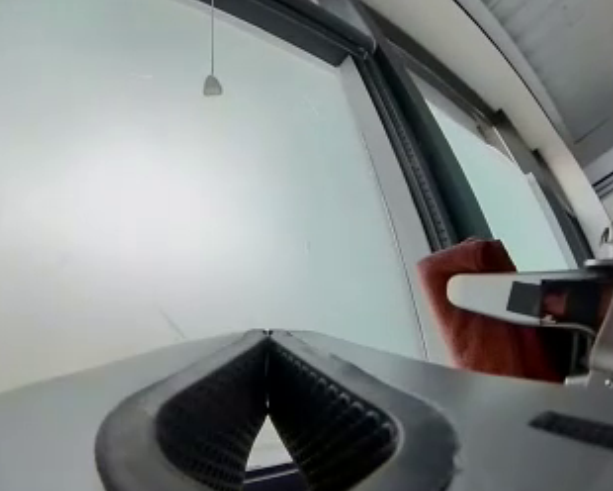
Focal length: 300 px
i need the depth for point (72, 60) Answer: Roughly 26.5 centimeters.
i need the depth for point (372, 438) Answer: Roughly 7.0 centimeters.
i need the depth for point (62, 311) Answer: Roughly 19.7 centimeters.
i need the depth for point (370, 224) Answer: Roughly 49.6 centimeters.
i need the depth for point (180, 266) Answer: Roughly 27.9 centimeters.
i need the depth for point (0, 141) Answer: Roughly 19.1 centimeters.
